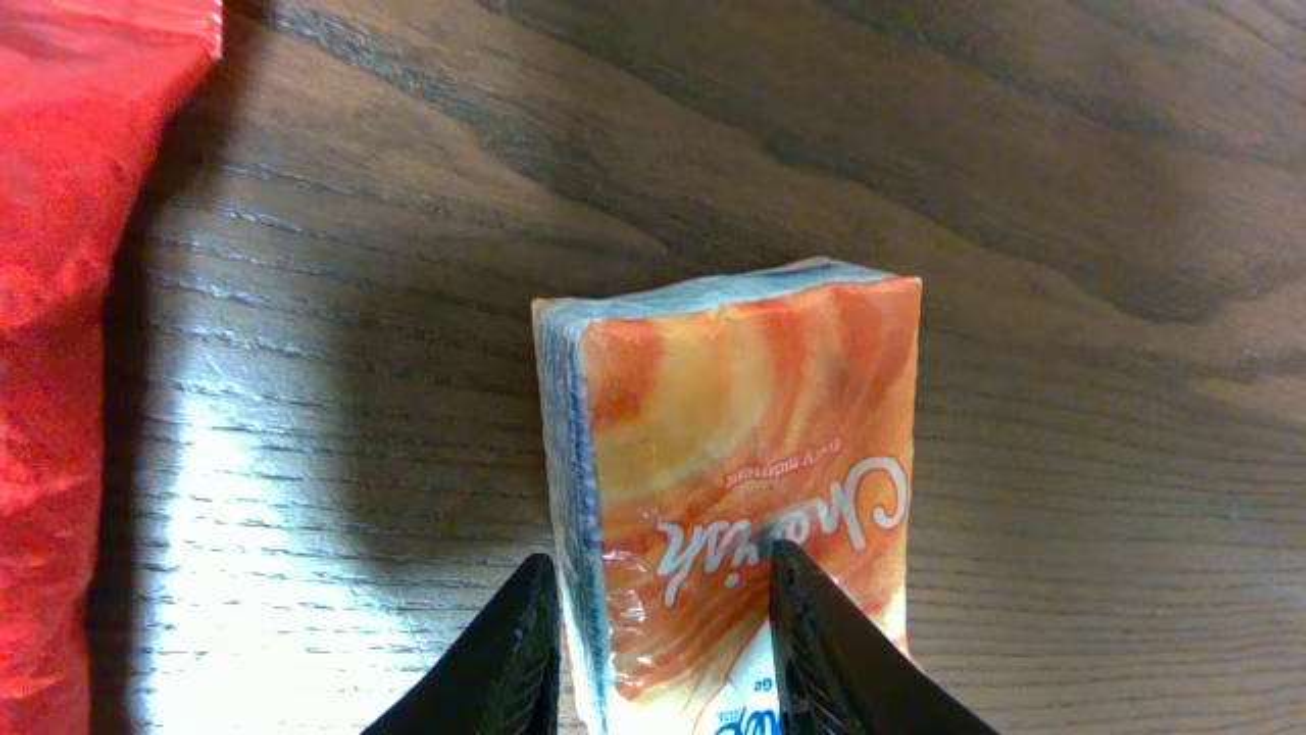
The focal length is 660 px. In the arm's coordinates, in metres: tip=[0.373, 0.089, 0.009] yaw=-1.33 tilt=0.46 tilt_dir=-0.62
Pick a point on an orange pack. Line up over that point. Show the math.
Orange pack: pixel (737, 450)
Going straight down, the gripper lands at: (645, 607)
Offset right in the image ≈ 0.010 m
Offset up in the image ≈ 0.024 m
Image right, in the arm's axes = (cos(yaw), sin(yaw)) = (cos(-1.33), sin(-1.33)) = (0.238, -0.971)
Image up, in the arm's axes = (-sin(yaw), cos(yaw)) = (0.971, 0.238)
Move = offset right × image right + offset up × image up = 0.010 × (0.238, -0.971) + 0.024 × (0.971, 0.238) = (0.026, -0.004) m
New position = tip + move = (0.373, 0.089) + (0.026, -0.004) = (0.399, 0.085) m
Length of the move = √(0.026² + (-0.004)²) = 0.026 m
Lined up before the move (within 0.02 m)? 0.026 ≥ 0.02, so no
